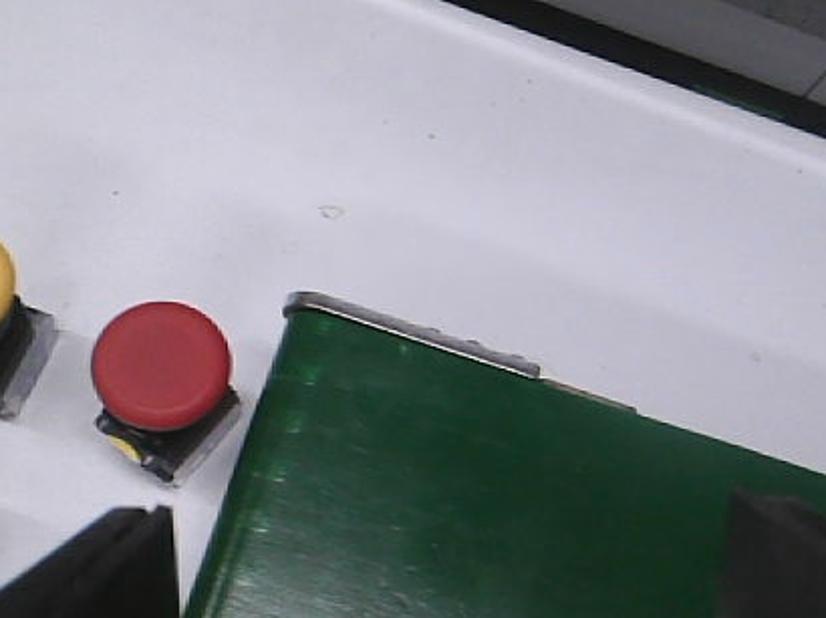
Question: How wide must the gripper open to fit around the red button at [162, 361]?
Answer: about 3.8 cm

